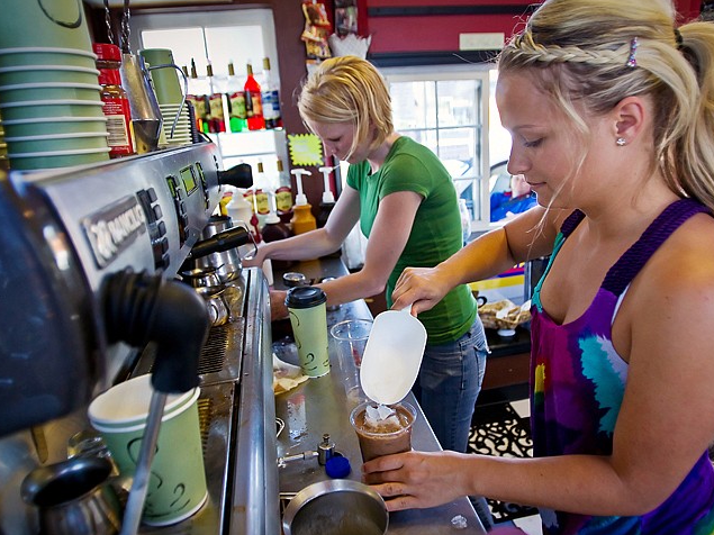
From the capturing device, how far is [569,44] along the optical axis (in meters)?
0.71

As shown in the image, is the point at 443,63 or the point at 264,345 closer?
the point at 264,345

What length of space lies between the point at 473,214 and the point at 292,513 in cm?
313

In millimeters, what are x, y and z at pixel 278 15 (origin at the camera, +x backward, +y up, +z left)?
(-2831, 1440, 447)

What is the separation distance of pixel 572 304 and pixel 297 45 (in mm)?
2542

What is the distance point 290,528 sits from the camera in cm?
76

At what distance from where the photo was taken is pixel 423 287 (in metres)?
1.15

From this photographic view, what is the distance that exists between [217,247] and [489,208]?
2.85 m

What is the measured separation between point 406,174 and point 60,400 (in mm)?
1265

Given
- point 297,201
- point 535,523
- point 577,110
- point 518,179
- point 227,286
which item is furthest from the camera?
point 518,179

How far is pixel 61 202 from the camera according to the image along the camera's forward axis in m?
0.34

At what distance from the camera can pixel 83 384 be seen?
35 cm

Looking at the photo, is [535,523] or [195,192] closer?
[195,192]

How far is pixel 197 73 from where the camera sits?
2.92 m

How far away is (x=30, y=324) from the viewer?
12.3 inches

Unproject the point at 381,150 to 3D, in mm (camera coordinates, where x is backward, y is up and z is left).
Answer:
(-1634, 390, -83)

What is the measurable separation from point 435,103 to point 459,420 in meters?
2.40

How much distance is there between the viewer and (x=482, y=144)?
11.3ft

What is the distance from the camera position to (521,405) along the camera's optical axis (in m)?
2.92

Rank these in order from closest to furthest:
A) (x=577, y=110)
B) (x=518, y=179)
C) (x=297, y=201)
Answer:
(x=577, y=110) → (x=297, y=201) → (x=518, y=179)

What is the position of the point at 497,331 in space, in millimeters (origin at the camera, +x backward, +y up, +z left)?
(-3092, -403, -894)

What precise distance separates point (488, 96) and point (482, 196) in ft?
2.25

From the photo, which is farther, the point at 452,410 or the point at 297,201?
the point at 297,201
